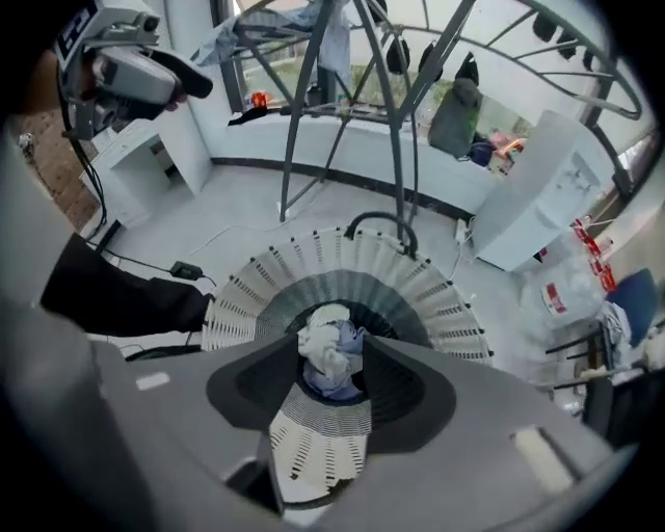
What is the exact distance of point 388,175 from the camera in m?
0.84

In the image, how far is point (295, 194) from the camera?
3.064ft

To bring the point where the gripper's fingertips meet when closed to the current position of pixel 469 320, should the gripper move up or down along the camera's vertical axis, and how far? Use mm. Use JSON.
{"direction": "down", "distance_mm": 41}

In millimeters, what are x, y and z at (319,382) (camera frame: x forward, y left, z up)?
(415, 41, -384)

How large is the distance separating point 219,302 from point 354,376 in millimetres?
443

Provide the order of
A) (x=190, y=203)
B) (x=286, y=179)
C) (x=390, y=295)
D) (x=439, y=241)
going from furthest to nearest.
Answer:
(x=190, y=203) > (x=439, y=241) > (x=286, y=179) > (x=390, y=295)

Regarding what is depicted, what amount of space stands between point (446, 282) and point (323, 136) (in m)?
0.98

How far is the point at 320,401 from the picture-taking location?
342 mm

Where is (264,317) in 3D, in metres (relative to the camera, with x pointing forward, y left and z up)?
(0.347, 0.163, -0.139)

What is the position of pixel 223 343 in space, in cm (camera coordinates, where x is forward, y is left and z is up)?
(22.0, 18.6, -14.4)

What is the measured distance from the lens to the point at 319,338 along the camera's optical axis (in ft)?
1.53

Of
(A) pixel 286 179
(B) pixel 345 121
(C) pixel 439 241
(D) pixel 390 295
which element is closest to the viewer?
(D) pixel 390 295

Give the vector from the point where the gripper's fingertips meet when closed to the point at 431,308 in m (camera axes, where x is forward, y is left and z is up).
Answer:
(0.162, -0.199, -0.041)

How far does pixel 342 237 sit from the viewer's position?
293mm

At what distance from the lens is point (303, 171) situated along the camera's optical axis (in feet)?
3.41

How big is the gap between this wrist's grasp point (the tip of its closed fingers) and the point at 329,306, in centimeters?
38.2

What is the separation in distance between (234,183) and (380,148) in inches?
41.90

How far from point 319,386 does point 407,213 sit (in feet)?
3.09

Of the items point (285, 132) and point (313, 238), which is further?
point (285, 132)

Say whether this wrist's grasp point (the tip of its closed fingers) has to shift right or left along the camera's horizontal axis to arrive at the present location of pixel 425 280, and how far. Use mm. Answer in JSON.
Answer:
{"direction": "right", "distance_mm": 173}

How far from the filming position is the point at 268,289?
12.90 inches

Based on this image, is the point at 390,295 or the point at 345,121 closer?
the point at 390,295

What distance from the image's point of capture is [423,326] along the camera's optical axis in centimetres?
30.5

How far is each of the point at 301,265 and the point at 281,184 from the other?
89.3 centimetres

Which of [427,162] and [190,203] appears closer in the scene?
[427,162]

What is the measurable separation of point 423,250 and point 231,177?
149.2cm

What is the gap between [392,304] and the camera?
0.38 meters
